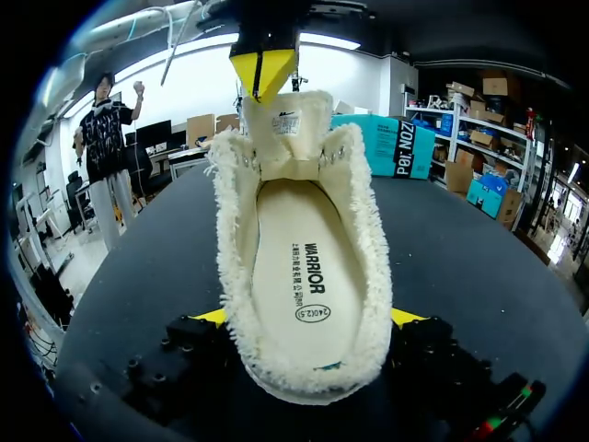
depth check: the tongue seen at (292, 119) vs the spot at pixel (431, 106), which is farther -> The spot at pixel (431, 106)
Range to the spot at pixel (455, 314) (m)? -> 0.107 m
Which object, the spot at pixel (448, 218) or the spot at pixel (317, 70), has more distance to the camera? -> The spot at pixel (317, 70)
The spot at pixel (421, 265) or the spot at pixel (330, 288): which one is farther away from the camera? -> The spot at pixel (421, 265)
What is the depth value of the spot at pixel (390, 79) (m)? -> 2.439 m
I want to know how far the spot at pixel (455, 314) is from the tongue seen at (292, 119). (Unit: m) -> 0.194 m
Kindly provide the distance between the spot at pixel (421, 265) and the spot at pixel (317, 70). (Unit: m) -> 3.501 m
